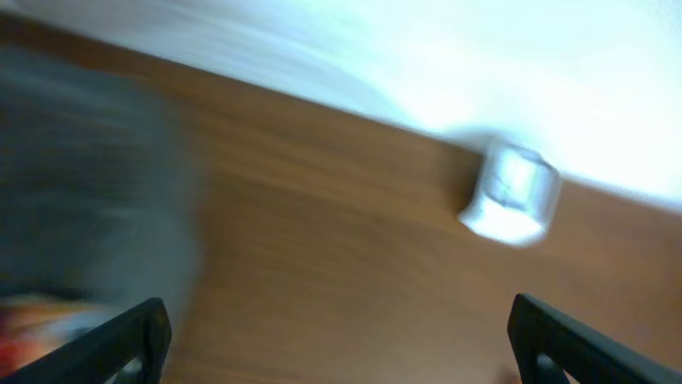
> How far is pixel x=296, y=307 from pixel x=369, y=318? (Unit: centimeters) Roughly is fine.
10 cm
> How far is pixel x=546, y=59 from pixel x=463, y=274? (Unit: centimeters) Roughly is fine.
30 cm
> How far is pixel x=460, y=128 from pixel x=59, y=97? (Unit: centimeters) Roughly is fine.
59 cm
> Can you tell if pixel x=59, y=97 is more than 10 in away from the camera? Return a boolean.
True
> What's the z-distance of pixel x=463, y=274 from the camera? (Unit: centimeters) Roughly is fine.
Around 51 cm.
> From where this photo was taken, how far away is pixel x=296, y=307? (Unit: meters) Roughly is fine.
It's 0.45 m away.
